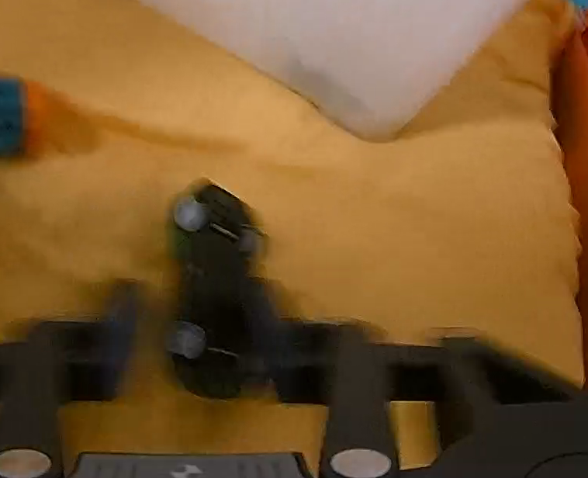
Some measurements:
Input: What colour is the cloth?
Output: The cloth is yellow-orange.
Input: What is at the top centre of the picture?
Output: A whitish object with a rounded corner.
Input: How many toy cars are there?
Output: Just one.
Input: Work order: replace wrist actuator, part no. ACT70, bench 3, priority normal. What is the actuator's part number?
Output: ACT70
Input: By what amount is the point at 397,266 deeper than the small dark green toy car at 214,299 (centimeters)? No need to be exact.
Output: It's 7 cm deeper.
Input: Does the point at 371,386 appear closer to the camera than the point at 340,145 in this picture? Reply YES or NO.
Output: YES
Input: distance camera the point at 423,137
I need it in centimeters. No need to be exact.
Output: It's 26 cm away.
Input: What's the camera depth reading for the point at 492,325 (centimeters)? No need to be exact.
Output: Depth: 21 cm.
